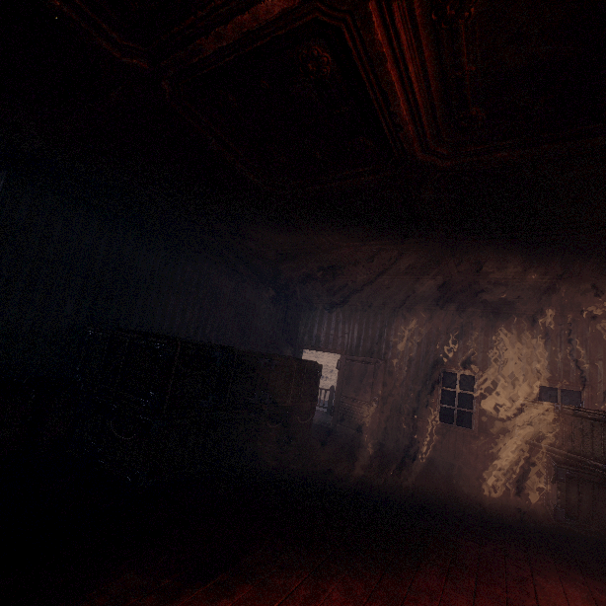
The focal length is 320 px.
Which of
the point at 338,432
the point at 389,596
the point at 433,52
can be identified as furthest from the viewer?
the point at 338,432

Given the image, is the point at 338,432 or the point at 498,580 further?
the point at 338,432

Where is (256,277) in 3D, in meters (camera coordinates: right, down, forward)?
(-1.28, -0.68, 8.61)

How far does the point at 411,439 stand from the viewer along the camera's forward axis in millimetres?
8181

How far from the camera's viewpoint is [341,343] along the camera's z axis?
32.3 feet

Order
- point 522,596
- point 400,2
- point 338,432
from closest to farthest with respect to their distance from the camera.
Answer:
point 400,2, point 522,596, point 338,432

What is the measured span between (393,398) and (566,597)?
18.5ft

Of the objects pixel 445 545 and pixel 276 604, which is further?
pixel 445 545

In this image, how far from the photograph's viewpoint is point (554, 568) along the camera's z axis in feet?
11.7

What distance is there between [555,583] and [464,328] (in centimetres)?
566

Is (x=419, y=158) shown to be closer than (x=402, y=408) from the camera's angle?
Yes

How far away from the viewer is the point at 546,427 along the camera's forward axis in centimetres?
579

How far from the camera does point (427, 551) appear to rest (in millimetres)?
3433

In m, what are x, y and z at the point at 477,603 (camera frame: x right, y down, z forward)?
(1.52, 2.63, 2.75)

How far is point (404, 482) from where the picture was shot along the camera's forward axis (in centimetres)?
563

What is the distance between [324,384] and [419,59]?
863 inches

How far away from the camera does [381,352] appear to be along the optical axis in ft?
30.0

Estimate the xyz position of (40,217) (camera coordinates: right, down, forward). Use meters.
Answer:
(-3.86, -1.25, 4.63)

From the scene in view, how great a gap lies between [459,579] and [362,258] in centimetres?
475

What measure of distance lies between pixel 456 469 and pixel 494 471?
911 millimetres

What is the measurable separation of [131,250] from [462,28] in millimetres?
5680

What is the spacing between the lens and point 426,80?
2321 mm

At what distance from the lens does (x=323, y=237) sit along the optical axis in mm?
5491
